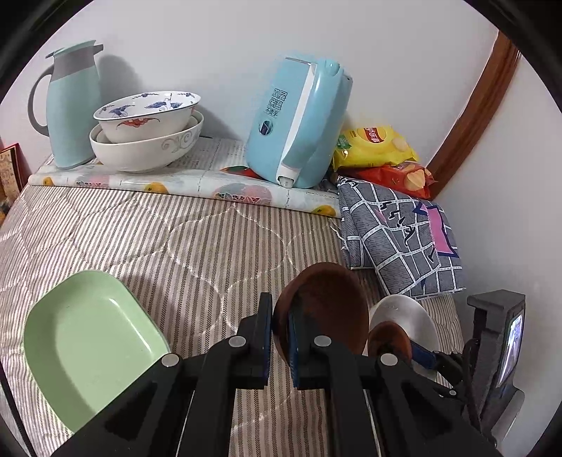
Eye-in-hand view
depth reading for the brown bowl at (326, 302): 131 millimetres
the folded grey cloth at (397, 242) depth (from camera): 264 millimetres
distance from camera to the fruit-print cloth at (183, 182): 263 millimetres
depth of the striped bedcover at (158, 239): 232 millimetres
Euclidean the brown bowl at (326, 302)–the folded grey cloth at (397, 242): 192 millimetres
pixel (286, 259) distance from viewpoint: 267 millimetres
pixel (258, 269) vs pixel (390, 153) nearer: pixel (258, 269)
